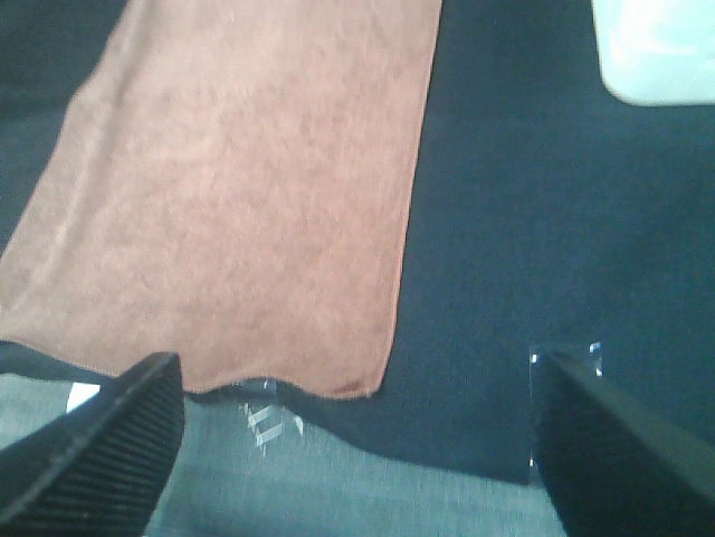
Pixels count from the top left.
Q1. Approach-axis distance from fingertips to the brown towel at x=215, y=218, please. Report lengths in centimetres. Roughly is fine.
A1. approx. 32 centimetres

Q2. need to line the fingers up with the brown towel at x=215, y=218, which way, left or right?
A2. left

